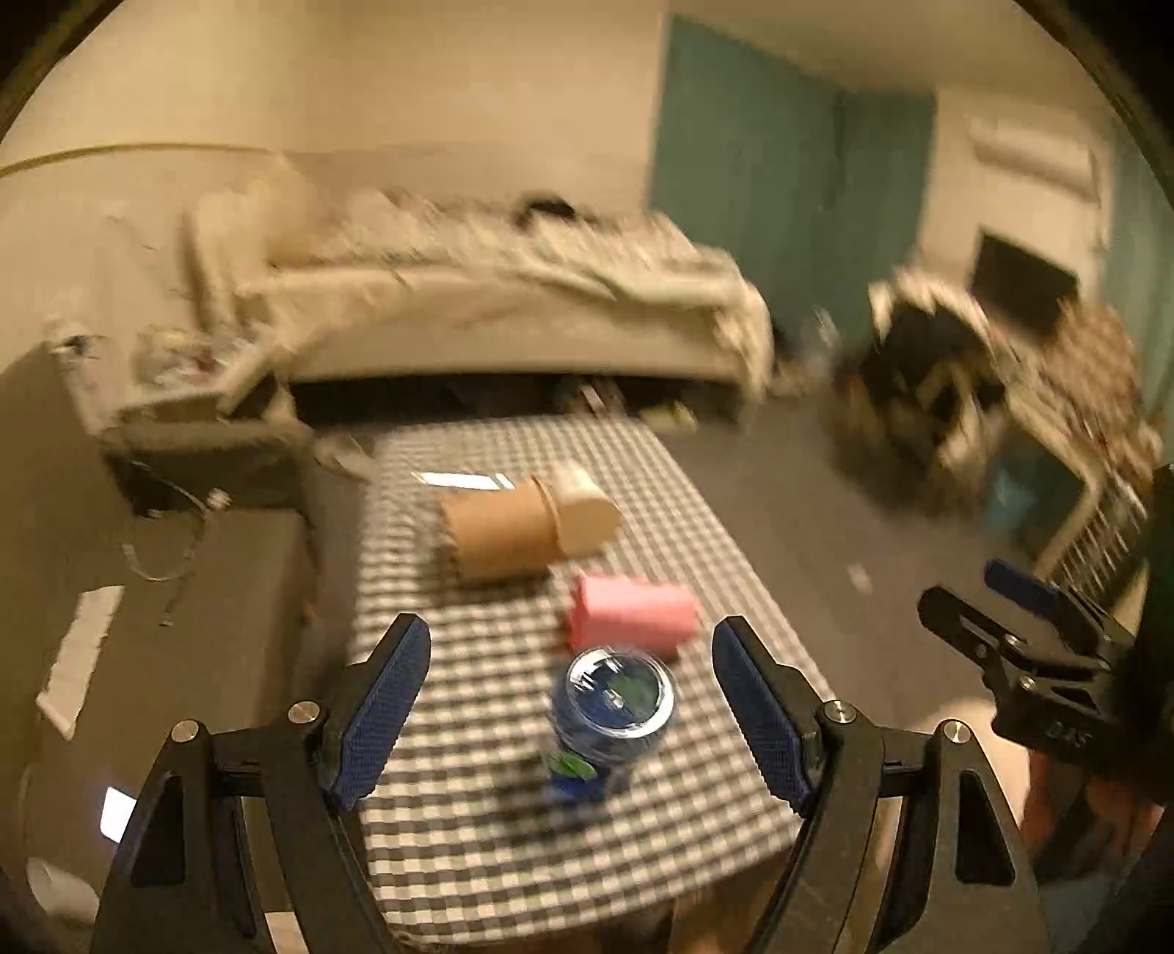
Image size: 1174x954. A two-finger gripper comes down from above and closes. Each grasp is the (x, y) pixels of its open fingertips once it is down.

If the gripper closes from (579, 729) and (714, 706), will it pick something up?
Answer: No

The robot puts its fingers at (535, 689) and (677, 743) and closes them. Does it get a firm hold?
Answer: Yes

